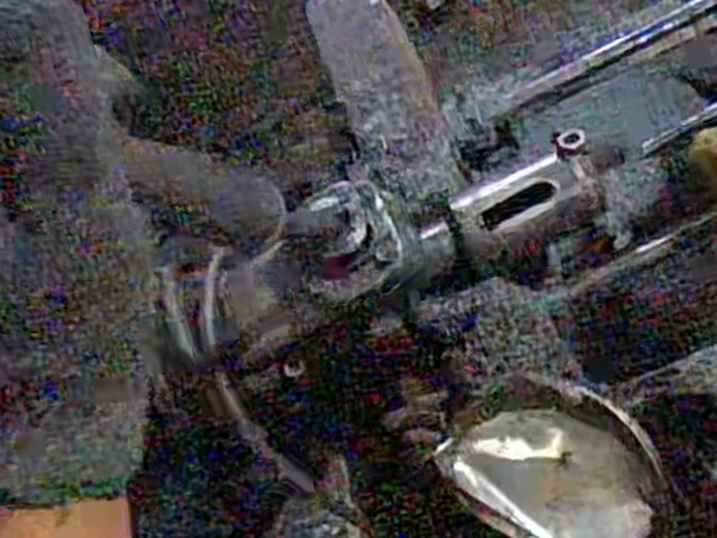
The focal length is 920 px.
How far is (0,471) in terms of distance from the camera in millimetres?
431

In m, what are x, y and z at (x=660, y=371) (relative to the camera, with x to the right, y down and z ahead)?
(0.200, 0.068, 0.601)

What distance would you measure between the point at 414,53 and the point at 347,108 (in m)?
0.062

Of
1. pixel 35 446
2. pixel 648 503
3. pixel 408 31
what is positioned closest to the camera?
pixel 35 446

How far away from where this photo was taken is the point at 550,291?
0.605 m

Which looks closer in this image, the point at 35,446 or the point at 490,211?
the point at 35,446

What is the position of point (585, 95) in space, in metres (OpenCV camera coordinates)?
(0.161, -0.123, 0.645)

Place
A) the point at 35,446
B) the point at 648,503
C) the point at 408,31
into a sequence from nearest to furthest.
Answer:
the point at 35,446 → the point at 648,503 → the point at 408,31

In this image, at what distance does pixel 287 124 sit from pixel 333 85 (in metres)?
0.043

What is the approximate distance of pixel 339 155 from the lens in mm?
632

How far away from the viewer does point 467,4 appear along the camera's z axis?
2.104 ft

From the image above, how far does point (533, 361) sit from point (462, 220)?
10.5cm

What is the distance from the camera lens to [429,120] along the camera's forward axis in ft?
2.124

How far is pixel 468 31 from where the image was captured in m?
0.645

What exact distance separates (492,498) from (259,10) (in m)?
0.357

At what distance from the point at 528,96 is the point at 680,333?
0.196 metres

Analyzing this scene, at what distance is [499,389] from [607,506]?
0.330 feet

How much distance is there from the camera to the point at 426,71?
2.120ft

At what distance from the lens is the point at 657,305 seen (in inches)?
23.72

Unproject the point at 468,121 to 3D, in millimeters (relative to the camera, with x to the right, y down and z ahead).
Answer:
(78, -105, 651)

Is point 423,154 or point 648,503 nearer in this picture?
point 648,503

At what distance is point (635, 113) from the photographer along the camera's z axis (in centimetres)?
63.8

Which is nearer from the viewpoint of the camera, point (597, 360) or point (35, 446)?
point (35, 446)
